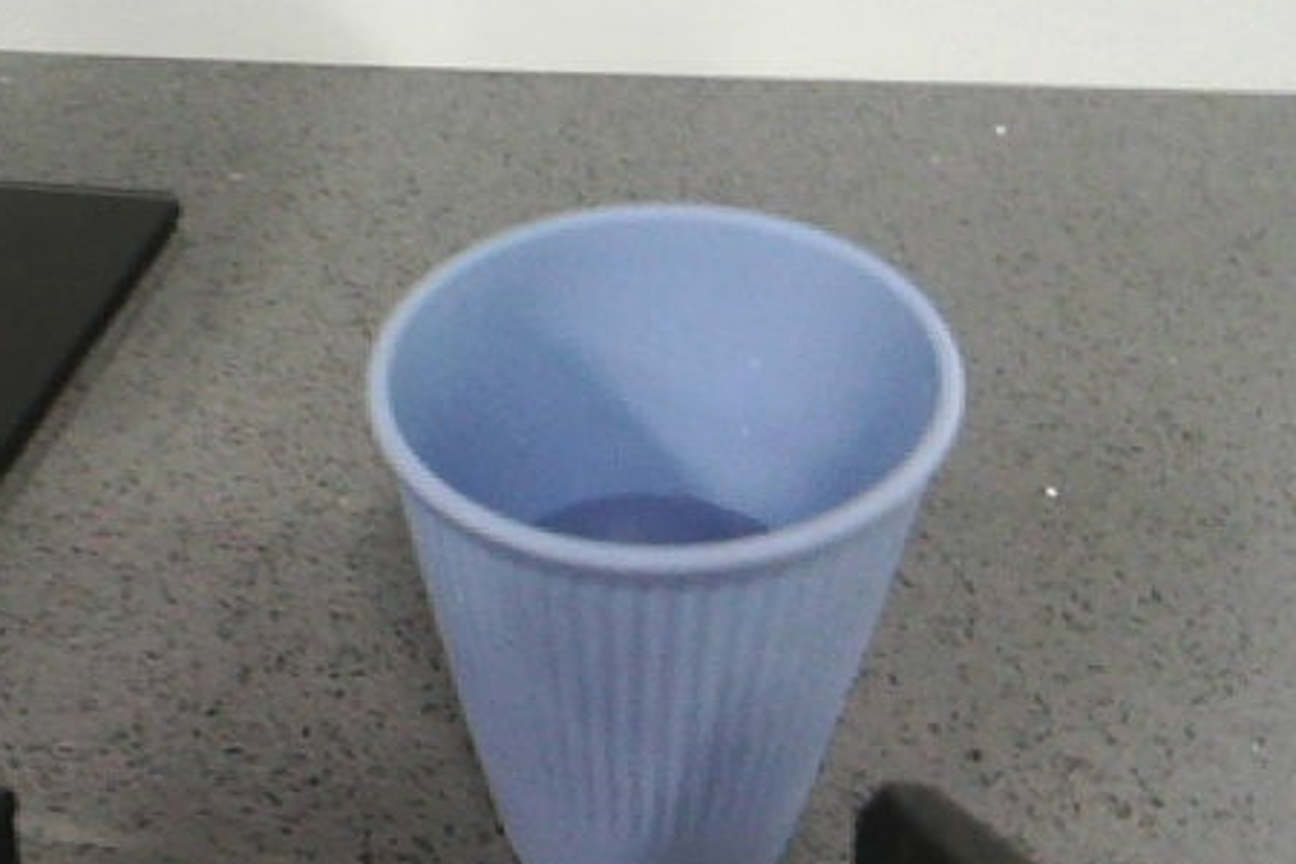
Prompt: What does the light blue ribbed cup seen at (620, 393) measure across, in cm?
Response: 7.5cm wide.

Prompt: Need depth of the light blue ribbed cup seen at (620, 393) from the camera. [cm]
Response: It's roughly 24.9cm from the lens.

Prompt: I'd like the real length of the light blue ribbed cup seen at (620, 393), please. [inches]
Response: Maybe 4.2in.

